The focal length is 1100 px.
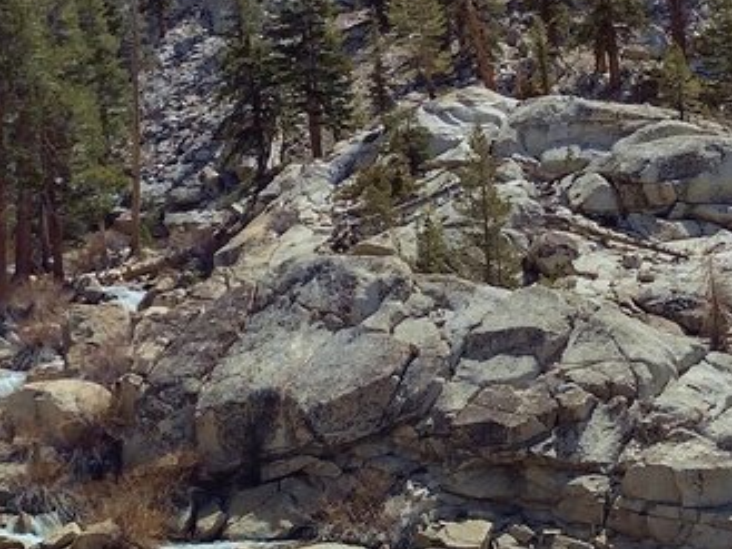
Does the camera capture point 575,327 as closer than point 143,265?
Yes

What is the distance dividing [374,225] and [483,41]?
15421 mm

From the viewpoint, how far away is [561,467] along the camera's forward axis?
16741 mm

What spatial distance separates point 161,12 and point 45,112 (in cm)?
3105

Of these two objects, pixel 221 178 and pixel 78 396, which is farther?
pixel 221 178

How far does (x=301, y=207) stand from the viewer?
30878 millimetres

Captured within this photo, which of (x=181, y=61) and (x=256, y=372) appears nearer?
(x=256, y=372)

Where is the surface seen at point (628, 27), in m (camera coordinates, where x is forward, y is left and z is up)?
(39.01, -9.27, 8.61)

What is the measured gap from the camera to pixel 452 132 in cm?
3193

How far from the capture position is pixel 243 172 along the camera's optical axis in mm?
42880

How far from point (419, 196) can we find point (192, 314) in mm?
7577

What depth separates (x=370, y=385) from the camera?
1870 cm

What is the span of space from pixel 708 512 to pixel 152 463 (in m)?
9.92

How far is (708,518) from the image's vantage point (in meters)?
15.2

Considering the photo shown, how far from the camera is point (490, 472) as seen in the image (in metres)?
17.4

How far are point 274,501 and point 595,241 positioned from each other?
10.2 metres

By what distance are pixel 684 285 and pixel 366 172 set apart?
11399mm

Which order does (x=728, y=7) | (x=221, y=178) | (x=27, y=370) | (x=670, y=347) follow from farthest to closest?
(x=221, y=178) → (x=728, y=7) → (x=27, y=370) → (x=670, y=347)

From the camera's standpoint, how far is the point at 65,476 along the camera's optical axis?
20.0 m

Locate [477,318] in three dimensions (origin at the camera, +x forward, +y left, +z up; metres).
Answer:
(19.40, -1.99, -0.80)

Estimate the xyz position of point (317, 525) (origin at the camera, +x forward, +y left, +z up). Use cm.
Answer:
(1773, 80, -411)

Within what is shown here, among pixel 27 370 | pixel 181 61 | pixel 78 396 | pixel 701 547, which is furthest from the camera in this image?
pixel 181 61

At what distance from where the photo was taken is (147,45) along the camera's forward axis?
59.2m
